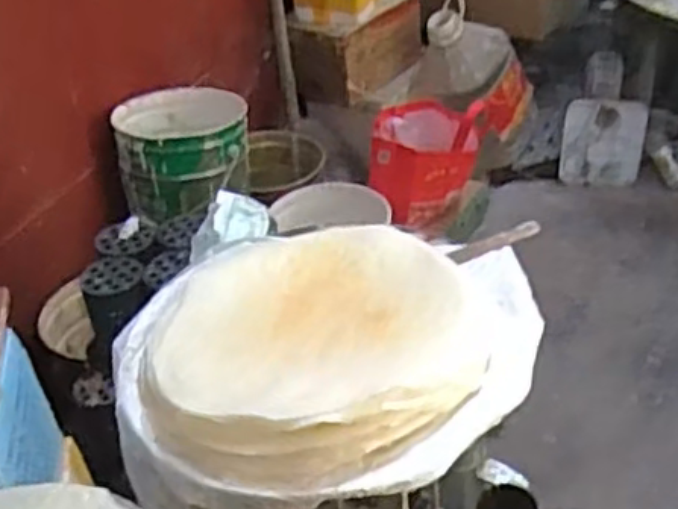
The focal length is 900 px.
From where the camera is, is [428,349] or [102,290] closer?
[428,349]

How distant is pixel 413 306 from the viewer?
104.2 centimetres

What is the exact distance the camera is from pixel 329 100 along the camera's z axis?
2790 mm

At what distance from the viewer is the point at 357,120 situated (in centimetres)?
293.7

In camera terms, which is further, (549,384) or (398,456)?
(549,384)

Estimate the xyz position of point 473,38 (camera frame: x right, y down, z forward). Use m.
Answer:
(0.398, -0.632, 2.762)

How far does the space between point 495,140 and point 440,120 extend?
34.8 centimetres

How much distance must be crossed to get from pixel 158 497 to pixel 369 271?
0.371m

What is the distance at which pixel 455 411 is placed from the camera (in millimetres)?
931

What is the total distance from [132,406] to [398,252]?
37.8 centimetres

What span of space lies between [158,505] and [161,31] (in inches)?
65.09

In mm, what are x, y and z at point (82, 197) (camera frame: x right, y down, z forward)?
(-589, -127, 2070)

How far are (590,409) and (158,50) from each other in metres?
1.402

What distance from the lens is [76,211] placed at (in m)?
2.058

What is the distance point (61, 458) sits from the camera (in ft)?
4.191

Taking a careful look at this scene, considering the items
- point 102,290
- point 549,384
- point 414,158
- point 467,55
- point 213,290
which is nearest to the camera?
point 213,290

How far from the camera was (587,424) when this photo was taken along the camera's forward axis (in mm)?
2030

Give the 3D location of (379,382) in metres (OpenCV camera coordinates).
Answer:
(0.041, 0.130, 0.899)

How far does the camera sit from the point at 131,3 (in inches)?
86.72

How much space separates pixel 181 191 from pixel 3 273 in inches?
16.82

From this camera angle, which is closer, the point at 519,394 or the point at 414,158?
the point at 519,394

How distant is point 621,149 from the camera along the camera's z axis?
2.848 m

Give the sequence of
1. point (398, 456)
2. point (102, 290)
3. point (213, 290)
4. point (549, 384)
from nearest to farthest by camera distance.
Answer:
point (398, 456) < point (213, 290) < point (102, 290) < point (549, 384)
